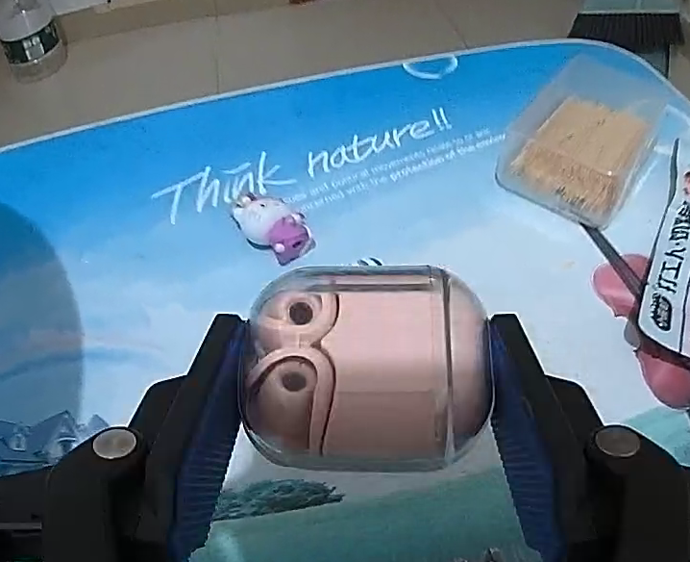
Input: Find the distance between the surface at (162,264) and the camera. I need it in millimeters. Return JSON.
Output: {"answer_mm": 252}
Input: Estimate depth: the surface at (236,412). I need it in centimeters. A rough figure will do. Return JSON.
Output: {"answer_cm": 11}
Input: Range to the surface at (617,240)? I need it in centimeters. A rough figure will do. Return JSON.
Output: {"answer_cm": 25}
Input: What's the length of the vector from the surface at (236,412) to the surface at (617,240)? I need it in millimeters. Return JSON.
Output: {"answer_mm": 206}
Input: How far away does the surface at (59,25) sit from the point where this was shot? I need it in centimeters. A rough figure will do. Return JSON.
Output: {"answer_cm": 135}
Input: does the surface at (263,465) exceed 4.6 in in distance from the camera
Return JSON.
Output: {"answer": true}
